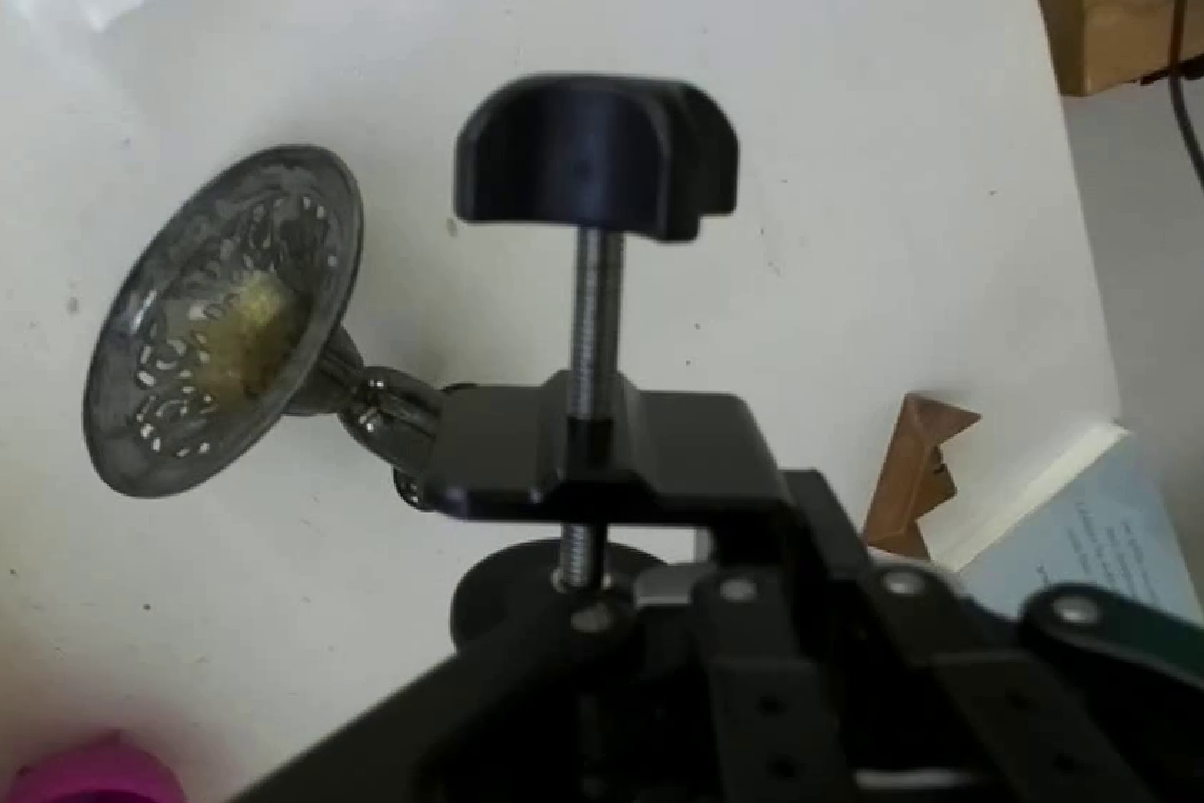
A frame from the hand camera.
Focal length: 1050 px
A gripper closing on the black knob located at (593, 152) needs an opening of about 2 centimeters.
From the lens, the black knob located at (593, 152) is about 13 centimeters away.
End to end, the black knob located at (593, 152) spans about 4 centimeters.
